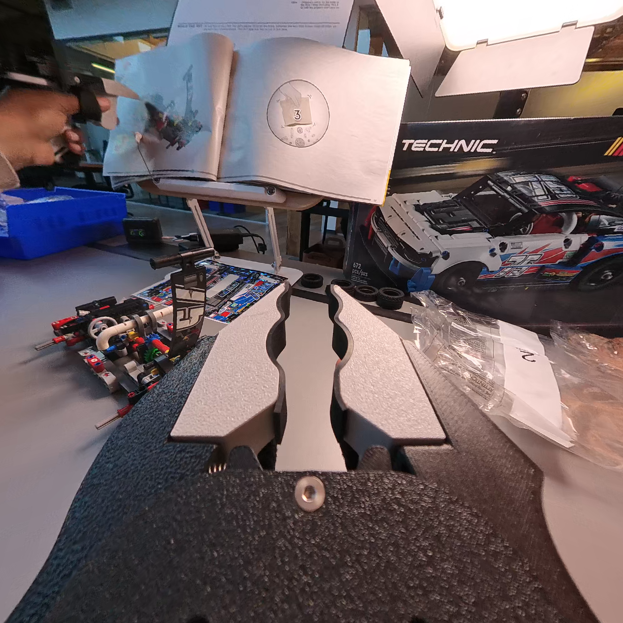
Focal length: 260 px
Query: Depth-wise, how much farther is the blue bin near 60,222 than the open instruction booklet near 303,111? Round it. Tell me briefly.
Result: by 20 cm
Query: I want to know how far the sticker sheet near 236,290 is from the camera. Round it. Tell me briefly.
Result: It's 44 cm away.
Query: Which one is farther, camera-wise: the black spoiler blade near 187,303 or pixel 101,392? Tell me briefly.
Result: Pixel 101,392 sits farther back.
